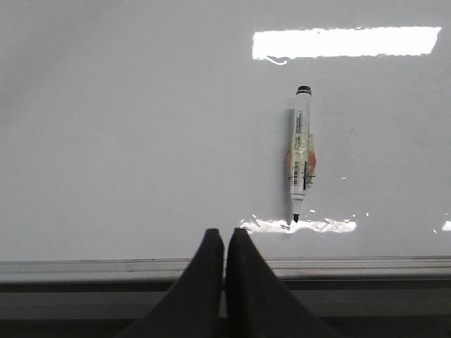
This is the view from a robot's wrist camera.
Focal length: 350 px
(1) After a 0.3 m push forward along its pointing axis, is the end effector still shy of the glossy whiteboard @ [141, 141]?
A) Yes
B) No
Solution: B)
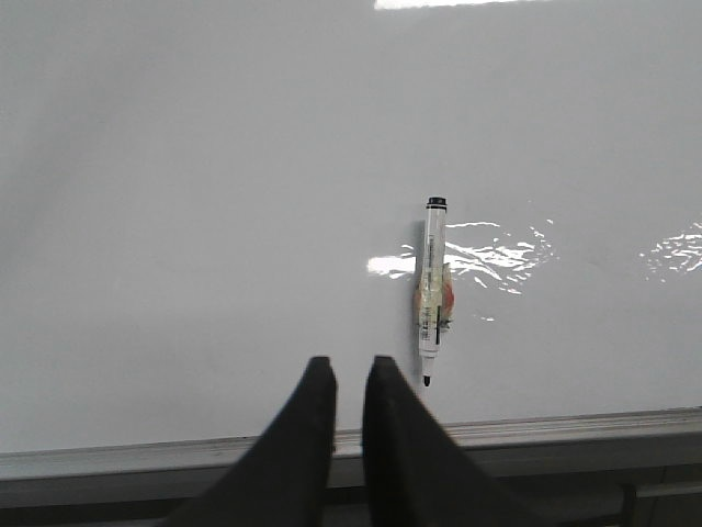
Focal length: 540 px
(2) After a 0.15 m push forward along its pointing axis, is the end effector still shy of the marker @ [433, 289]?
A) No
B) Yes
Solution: B)
